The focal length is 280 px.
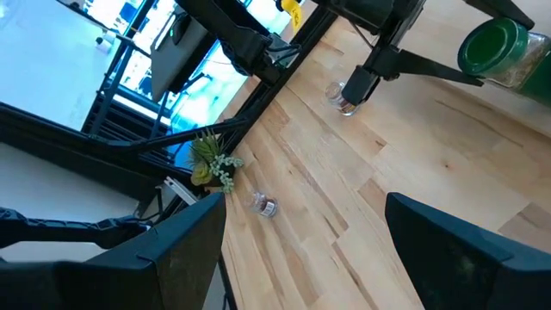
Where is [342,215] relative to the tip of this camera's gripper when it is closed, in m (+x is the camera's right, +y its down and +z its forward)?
(0.086, 0.075, 0.332)

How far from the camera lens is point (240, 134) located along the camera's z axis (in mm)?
738

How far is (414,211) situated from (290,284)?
16.63 inches

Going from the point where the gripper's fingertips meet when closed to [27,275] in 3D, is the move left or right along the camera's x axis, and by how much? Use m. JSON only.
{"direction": "left", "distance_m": 0.042}

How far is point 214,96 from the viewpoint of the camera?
2927 mm

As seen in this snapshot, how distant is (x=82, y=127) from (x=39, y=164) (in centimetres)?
47.4

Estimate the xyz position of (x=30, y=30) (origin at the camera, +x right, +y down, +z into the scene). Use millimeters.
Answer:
(-2233, -1121, 2463)

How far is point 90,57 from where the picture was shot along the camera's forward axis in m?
2.739

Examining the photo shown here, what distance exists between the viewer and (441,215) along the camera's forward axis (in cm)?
8.3

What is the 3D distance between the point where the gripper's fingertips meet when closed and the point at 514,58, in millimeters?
217

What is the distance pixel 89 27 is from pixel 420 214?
3.530 m

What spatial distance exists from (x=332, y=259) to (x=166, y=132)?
10.435ft

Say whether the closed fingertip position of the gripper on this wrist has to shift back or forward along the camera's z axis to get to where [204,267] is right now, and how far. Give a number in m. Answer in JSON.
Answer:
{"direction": "back", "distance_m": 0.025}

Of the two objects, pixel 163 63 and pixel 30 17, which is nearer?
pixel 163 63

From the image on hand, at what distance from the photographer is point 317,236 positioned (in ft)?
1.507

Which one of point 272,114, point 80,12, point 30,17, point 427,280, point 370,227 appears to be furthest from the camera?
point 80,12

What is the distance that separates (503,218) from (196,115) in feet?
9.947

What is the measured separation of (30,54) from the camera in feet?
8.053

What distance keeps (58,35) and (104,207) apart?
5.572 feet

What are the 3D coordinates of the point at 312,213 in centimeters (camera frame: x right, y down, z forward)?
(5.5, 10.0, 48.3)

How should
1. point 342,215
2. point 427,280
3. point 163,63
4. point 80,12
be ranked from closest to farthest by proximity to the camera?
point 427,280 → point 342,215 → point 163,63 → point 80,12

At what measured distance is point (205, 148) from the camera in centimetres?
66.2

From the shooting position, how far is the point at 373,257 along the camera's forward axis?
38.2 cm

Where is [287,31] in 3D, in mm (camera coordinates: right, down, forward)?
(19, -346, 768)

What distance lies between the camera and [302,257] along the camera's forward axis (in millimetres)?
464

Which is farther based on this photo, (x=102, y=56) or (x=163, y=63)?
(x=102, y=56)

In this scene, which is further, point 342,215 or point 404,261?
point 342,215
